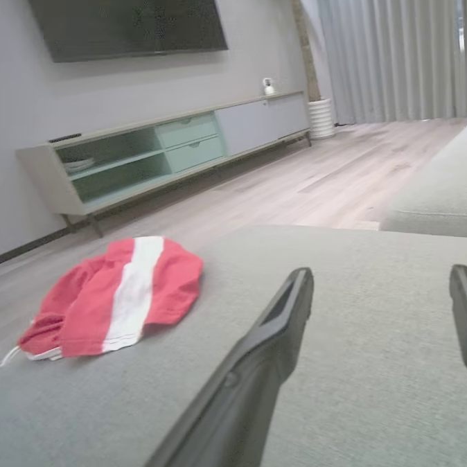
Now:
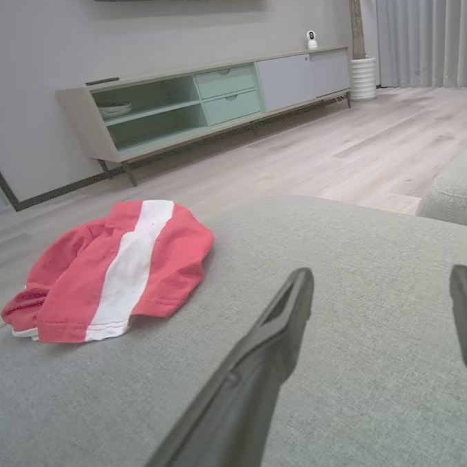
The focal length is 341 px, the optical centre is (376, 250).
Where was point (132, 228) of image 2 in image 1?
[130, 260]
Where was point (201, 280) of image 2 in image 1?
[199, 295]
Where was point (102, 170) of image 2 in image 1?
[65, 224]
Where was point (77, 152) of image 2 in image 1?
[39, 208]
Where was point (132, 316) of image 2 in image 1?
[144, 326]
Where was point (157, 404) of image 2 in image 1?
[178, 384]
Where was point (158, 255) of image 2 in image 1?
[158, 279]
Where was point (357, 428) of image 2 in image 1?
[337, 371]
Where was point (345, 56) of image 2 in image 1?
[301, 99]
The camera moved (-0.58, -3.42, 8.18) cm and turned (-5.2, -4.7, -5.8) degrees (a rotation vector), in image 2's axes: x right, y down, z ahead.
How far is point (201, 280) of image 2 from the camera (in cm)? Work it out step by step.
In image 1: (199, 295)
Lens distortion: small
Without the rotation = (199, 295) rotated by (5.2, 4.7, 5.8) degrees = (232, 247)
Parallax in y = 247 - 280 = -33 px
Pixels from centre = 247 - 250 = -3 px
Depth = (focal length · move down - pixels from centre · move ahead) / parallax = (341 · (-3.42) - (-3) · 8.18) / (-33) = (-1166.22 - (-24.54)) / (-33) = -1141.68 / (-33) = 34.6 cm
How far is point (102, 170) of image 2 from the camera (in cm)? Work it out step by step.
In image 1: (65, 224)
Lens distortion: too large to triangulate
Estimated depth ≈ 197.5 cm
